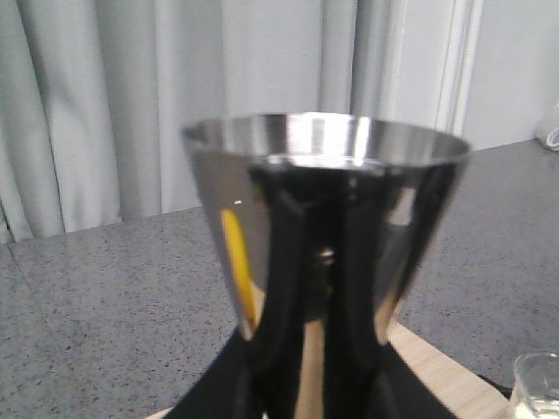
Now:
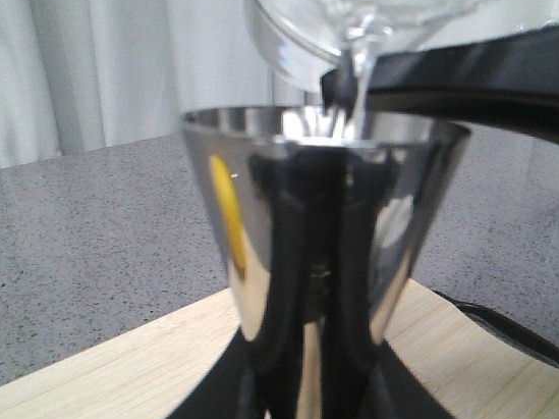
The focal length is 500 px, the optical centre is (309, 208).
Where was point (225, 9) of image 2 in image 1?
[277, 89]
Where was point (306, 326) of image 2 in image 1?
moved
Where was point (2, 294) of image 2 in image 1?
[67, 356]
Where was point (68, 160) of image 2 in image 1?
[128, 226]
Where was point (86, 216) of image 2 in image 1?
[143, 282]
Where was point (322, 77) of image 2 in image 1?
moved
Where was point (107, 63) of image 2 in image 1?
[169, 138]
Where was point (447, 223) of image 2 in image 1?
[490, 302]
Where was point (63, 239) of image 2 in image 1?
[123, 303]
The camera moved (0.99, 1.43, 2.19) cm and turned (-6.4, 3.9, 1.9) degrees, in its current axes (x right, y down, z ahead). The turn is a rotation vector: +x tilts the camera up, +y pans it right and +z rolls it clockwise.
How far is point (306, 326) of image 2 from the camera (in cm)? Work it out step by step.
Same point in image 1: it moved, so can't triangulate
Depth by eye ≈ 7.3 cm
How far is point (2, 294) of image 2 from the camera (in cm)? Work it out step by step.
Same point in image 1: (67, 356)
Lens distortion: small
Without the rotation = (67, 356) rotated by (6.4, -3.9, -1.9) degrees = (35, 310)
Parallax in x = 35 - 2 = 33 px
Pixels from centre = 35 - 309 = -274 px
Depth = (focal length * move right - pixels from centre * move ahead) / parallax = (500 * 0.99 - (-274) * 2.19) / 33 = (495 - (-600.06)) / 33 = 1095.06 / 33 = 33.2 cm
